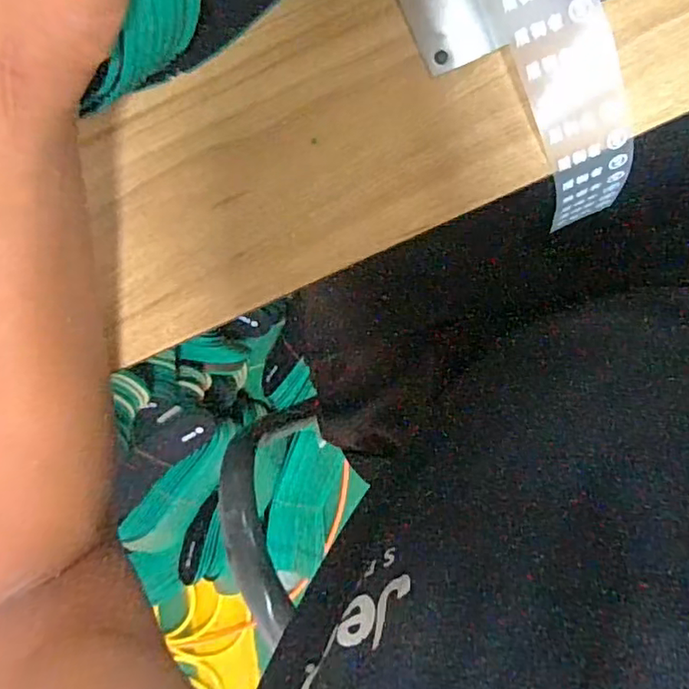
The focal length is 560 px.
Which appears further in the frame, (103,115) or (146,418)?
(146,418)

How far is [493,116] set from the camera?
26.1 cm

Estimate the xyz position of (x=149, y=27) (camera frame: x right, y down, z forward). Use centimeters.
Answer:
(-7.9, -13.0, 22.1)

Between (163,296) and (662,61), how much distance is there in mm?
281

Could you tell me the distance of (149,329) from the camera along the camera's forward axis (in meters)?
0.316

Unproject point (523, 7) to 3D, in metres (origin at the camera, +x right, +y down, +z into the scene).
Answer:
(0.081, -0.155, 0.228)

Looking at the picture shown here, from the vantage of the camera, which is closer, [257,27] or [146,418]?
[257,27]

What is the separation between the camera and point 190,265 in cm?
30.5

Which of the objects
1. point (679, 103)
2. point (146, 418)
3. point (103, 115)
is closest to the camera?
point (679, 103)

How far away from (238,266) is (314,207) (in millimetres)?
50

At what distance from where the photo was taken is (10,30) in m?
0.184

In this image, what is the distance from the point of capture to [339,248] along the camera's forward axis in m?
0.291

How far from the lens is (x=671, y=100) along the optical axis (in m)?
0.244

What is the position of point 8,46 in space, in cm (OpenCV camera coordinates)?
(-11.0, -10.0, 18.7)

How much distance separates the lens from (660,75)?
0.242 metres

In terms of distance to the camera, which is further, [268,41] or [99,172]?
[99,172]

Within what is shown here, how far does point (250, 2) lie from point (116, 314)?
17.5 cm

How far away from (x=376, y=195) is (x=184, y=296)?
11.4 centimetres

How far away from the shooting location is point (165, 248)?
305 mm

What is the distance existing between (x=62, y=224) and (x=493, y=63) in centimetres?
20.7

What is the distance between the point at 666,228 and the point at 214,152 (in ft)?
1.163

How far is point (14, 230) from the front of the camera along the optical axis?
0.227 m

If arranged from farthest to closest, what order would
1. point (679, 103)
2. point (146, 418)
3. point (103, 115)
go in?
1. point (146, 418)
2. point (103, 115)
3. point (679, 103)
